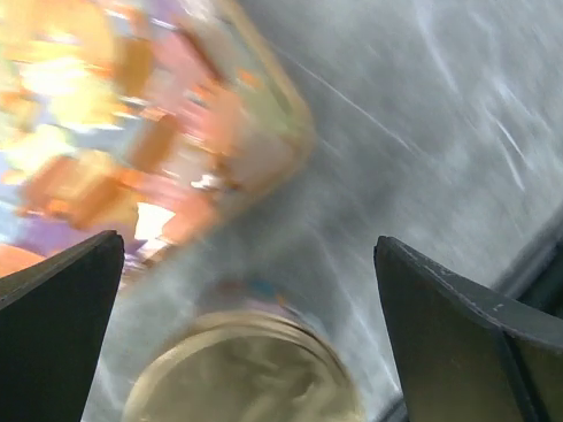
> Say the depth of the surface at [51, 198].
That's 20.0 cm.
> In this image, is the surface at [439, 7] over 13 cm away from the camera? Yes or no?
Yes
> the depth at the surface at [82, 189]?
The camera is 20.0 cm from the surface at [82, 189].
> What is the depth value of the surface at [319, 258]?
22.1 cm from the camera.
> I'm wondering how far the surface at [430, 151] is from the surface at [439, 7].
I'd say 6.8 cm.
> Distance of the surface at [430, 151] from the lens?
Close to 21.8 cm.
> Range to the surface at [37, 171]?
It's roughly 20.0 cm from the lens.
> From the camera, how far is the surface at [159, 58]?
19.6 cm.
